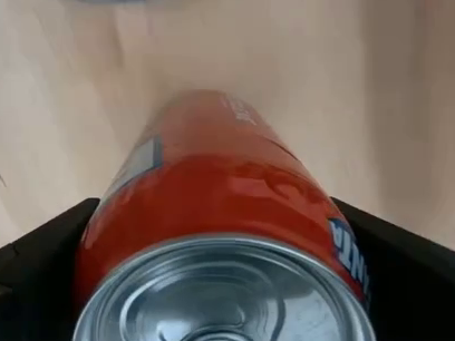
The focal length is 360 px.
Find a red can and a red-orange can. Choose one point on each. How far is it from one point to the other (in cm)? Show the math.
Red can: pixel (212, 179), depth ≈ 7.4 cm
Red-orange can: pixel (220, 264), depth ≈ 6.8 cm
Gap in the image plane ≈ 1.5 cm
Depth gap = 7.4 - 6.8 = 0.6 cm
Total distance = √(gap in the image plane² + depth gap²) = √(1.5² + 0.6²) = 1.6 cm
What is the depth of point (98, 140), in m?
0.187
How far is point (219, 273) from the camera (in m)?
0.069
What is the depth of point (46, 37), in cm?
17.0
